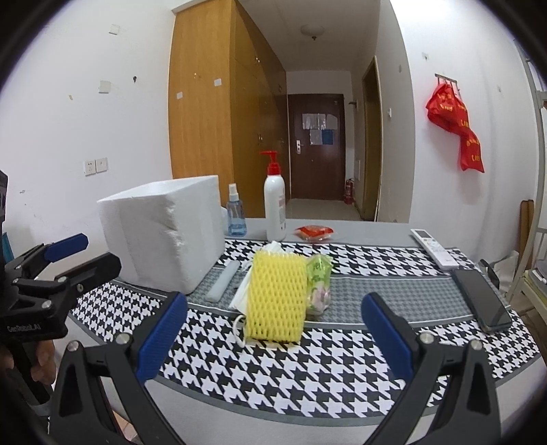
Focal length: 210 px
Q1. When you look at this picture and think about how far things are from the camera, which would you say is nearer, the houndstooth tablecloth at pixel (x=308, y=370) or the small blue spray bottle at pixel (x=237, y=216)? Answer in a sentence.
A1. Of the houndstooth tablecloth at pixel (x=308, y=370) and the small blue spray bottle at pixel (x=237, y=216), the shallower in depth is the houndstooth tablecloth.

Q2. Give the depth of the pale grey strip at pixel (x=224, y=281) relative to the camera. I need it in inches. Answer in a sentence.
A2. The distance between the lens and the pale grey strip at pixel (x=224, y=281) is 12.7 in.

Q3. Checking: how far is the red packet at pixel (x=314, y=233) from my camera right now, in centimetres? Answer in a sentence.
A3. From the lens, the red packet at pixel (x=314, y=233) is about 45.7 cm away.

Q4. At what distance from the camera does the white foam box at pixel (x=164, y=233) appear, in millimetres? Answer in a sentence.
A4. From the lens, the white foam box at pixel (x=164, y=233) is about 259 mm away.

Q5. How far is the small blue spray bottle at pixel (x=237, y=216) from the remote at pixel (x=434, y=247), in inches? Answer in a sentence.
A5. The distance from the small blue spray bottle at pixel (x=237, y=216) to the remote at pixel (x=434, y=247) is 18.4 in.

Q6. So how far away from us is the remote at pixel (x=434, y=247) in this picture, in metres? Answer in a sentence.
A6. The remote at pixel (x=434, y=247) appears at a camera distance of 0.355 m.

